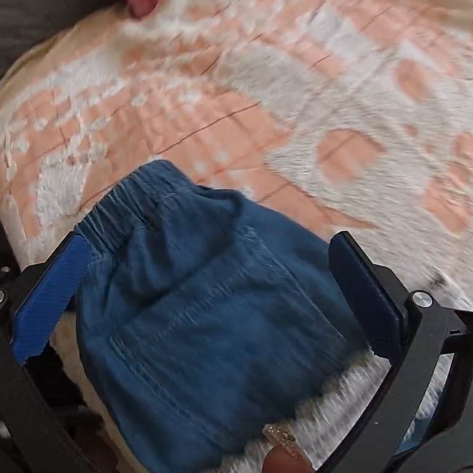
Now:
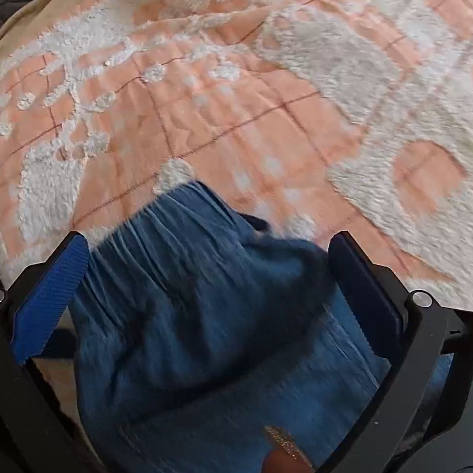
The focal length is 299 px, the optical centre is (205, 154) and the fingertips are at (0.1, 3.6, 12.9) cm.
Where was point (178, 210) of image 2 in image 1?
[150, 172]
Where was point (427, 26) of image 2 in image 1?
[353, 43]
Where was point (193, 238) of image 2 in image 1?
[158, 185]
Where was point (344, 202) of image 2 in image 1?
[276, 176]
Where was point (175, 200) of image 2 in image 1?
[149, 167]
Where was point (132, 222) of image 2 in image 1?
[122, 181]
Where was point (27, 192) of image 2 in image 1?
[44, 189]
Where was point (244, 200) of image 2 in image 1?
[202, 180]
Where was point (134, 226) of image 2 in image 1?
[123, 183]
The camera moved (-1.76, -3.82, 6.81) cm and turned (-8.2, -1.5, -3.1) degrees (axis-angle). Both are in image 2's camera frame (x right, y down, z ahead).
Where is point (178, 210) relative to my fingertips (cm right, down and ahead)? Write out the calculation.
Match in image 1: (150, 172)
Lens distortion: small
Corrected for the turn = (150, 172) rotated by (8.2, 1.5, 3.1) degrees = (158, 126)
Disparity in y = 126 - 210 = -84 px
Pixels from centre = 126 - 154 = -28 px
Depth = (focal length * move down - pixels from centre * move ahead) / disparity = (299 * (-3.82) - (-28) * 6.81) / (-84) = (-1142.18 - (-190.68)) / (-84) = -951.5 / (-84) = 11.3 cm
Right of the camera = (x - centre x) * depth / focal length = (178 - 205) * 11.3 / 299 = -1.0 cm
Down from the camera = (y - centre y) * depth / focal length = (210 - 154) * 11.3 / 299 = 2.1 cm
From the fingertips = (right, down, depth) - fingertips = (-1.0, 2.1, 11.3) - (0.1, 3.6, 12.9) = (-1.1, -1.5, -1.6) cm
Between the fingers? no
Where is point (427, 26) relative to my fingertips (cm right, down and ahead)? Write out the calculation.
Match in image 1: (353, 43)
Lens distortion: too large to triangulate
Depth: about 18.9 cm
Right of the camera: about 19.5 cm
Down from the camera: about -11.3 cm
From the fingertips = (right, down, depth) - fingertips = (19.5, -11.3, 18.9) - (0.1, 3.6, 12.9) = (19.4, -14.9, 6.0) cm
Between the fingers? no
